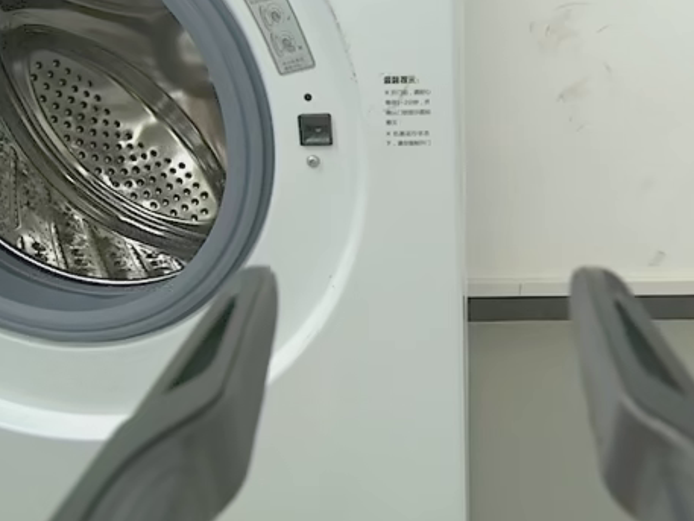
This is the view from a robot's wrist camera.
Less than 80 centimetres from the camera: is that where the surface at column 64, row 371 is? (Y/N)
=> Y.
Need depth of the surface at column 509, row 439 from the camera. Report lengths in centimetres.
=> 93.9 centimetres.
What's the range from the camera to the surface at column 179, row 9 (centimetres)?
=> 48.8 centimetres.
the surface at column 429, row 18 vs the surface at column 527, row 84, which is further away
=> The surface at column 527, row 84.
Is the surface at column 392, row 87 or is the surface at column 535, row 143 the farther one from the camera?
=> The surface at column 535, row 143.
Determine the distance from the surface at column 535, row 143 to the surface at column 64, row 371. Report lengths in centimetres.
=> 72.2 centimetres.
how far apart the surface at column 392, row 87 and the surface at column 429, row 18
Report lengths in centimetres.
=> 4.7 centimetres.
